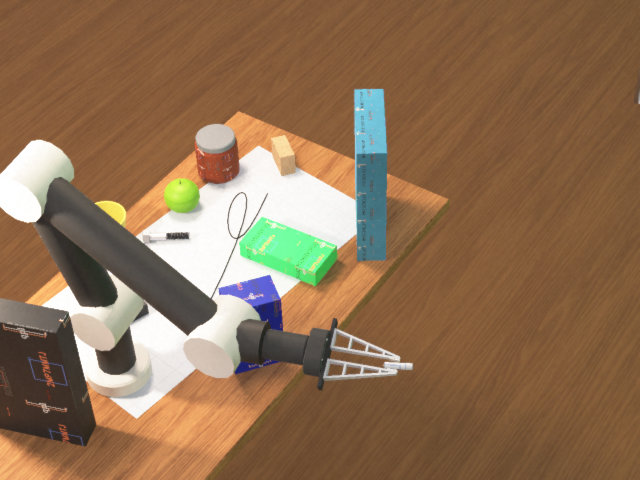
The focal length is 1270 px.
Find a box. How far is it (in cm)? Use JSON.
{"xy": [370, 174], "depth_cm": 236.1}
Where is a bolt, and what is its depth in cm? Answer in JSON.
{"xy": [163, 236], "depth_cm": 256.0}
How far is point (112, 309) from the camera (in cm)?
217.4
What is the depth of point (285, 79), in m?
4.311
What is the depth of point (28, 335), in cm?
203.0
